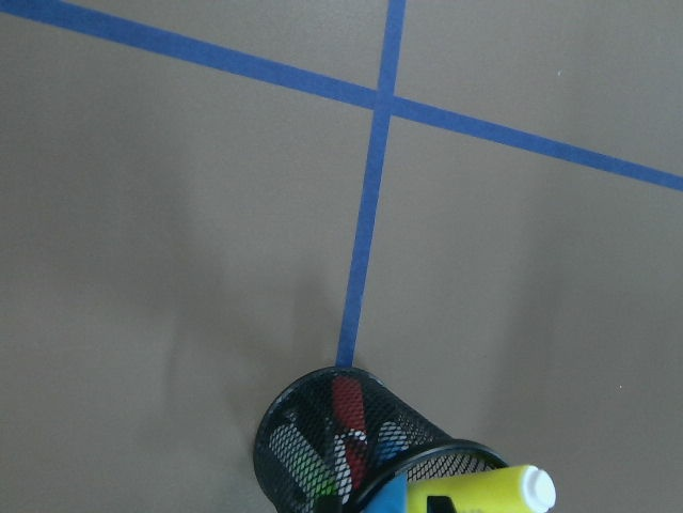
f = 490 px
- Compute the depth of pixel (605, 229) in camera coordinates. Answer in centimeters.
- Around 33.1 centimeters.
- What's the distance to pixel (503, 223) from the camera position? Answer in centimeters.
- Pixel (503, 223) sits about 29.4 centimeters away.
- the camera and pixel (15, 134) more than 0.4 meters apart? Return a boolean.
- False
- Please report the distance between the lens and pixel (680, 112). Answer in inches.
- Roughly 13.7 inches from the viewpoint.
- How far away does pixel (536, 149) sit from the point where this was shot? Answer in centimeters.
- About 29.8 centimeters.
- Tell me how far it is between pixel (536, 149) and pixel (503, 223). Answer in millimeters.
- Just about 50 millimeters.
